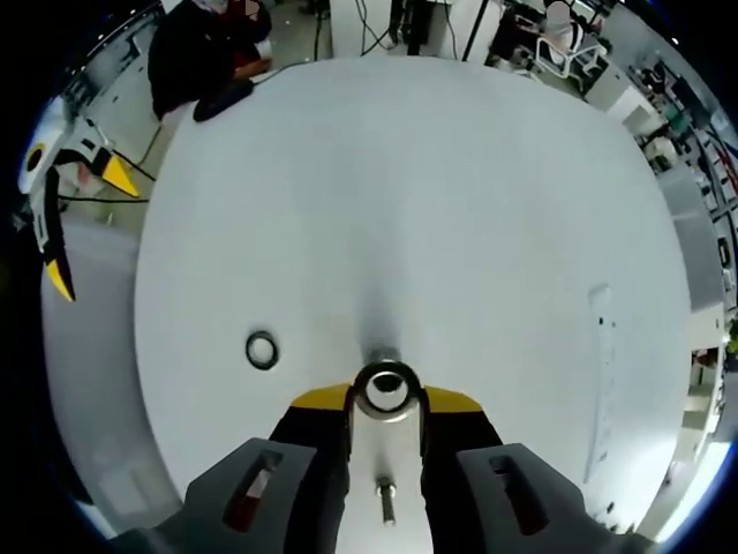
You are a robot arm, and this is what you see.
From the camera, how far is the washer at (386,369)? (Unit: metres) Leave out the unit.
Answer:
0.127
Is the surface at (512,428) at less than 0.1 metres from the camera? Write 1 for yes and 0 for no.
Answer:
0
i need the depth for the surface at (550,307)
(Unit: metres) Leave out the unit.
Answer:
0.207
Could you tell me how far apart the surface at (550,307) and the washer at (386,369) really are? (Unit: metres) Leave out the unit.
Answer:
0.192
